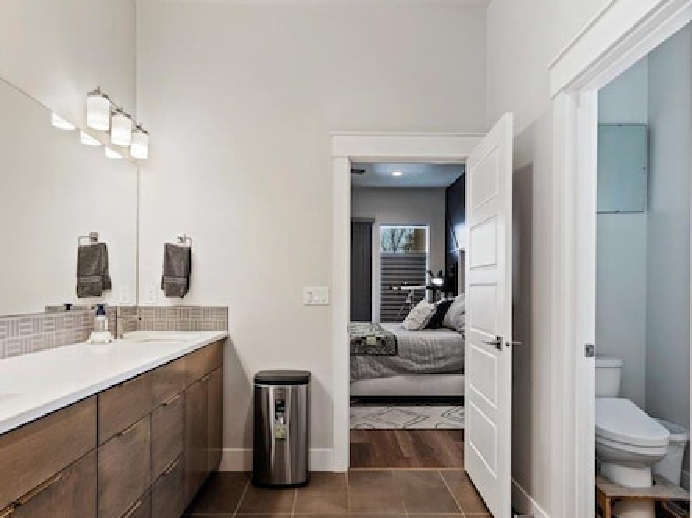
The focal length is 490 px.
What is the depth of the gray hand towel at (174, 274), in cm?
312.9
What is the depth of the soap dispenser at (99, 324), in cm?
258.6
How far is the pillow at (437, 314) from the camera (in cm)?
543.8
